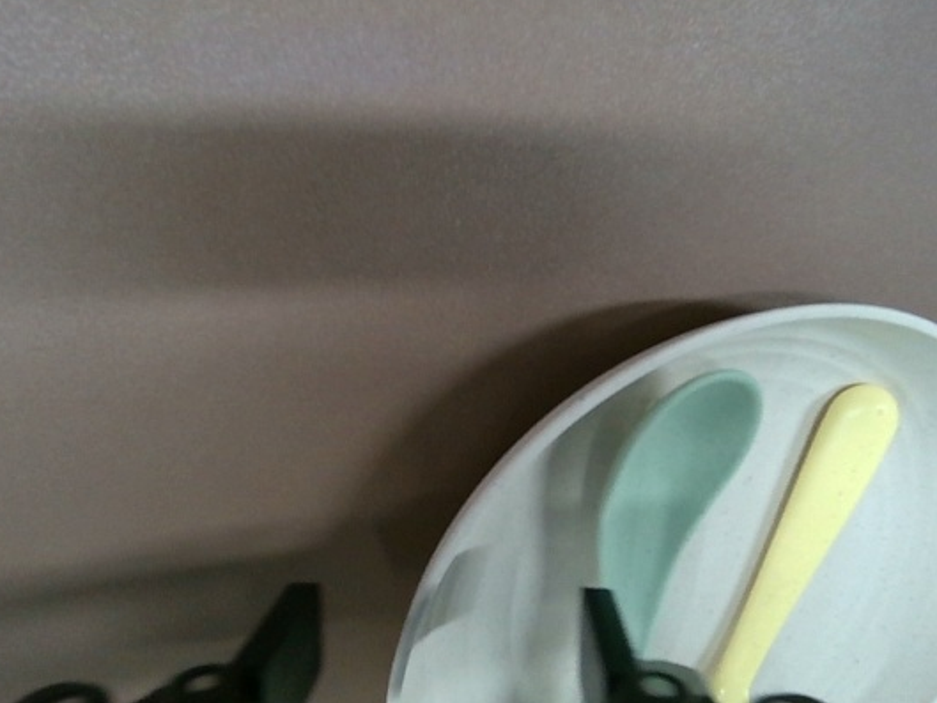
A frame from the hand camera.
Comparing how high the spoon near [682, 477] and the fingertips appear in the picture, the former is higher.
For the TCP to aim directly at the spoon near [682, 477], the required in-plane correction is 57 millimetres to the right and 39 millimetres up.
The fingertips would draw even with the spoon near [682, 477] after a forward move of 9 millimetres.
